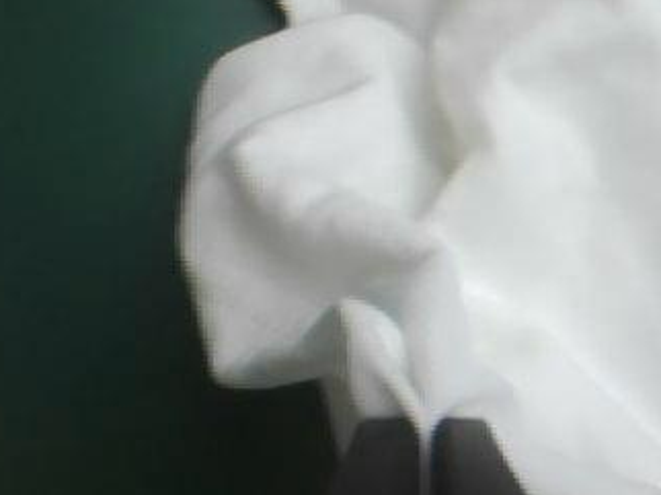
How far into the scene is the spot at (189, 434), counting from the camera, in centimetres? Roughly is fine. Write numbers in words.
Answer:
twenty-one centimetres
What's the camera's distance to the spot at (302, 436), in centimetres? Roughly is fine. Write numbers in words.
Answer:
twenty-one centimetres
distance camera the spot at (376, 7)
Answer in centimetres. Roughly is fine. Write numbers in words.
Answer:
twenty-one centimetres
